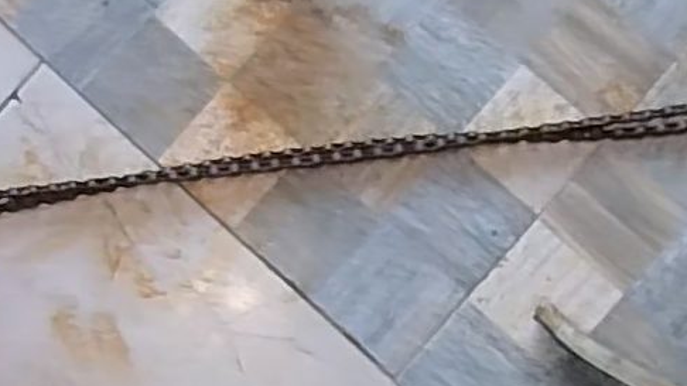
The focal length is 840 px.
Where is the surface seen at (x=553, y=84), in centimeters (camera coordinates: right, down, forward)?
(13.0, -6.8, 53.6)

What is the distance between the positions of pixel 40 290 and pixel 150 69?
156mm

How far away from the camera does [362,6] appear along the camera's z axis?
0.531m

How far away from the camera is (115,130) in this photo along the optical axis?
52.5cm

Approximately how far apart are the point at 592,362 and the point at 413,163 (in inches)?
6.21

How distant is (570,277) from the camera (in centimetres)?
53.5

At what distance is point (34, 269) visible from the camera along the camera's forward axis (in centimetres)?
52.3

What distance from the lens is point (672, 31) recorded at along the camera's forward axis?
540mm

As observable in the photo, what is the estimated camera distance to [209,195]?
52.6 centimetres

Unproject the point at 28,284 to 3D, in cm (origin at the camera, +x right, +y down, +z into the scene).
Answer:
(-19.8, 5.8, 52.2)

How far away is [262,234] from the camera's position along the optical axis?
1.733 ft

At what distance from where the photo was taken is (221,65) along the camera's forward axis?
52.7cm

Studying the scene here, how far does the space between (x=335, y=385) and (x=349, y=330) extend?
3.5 cm

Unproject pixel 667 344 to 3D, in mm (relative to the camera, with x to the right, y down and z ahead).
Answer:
(196, 91, 539)

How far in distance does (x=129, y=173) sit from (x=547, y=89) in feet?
0.876

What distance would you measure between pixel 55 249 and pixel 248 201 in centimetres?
12.6

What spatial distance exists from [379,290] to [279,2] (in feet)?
0.629

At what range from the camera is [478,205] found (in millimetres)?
533
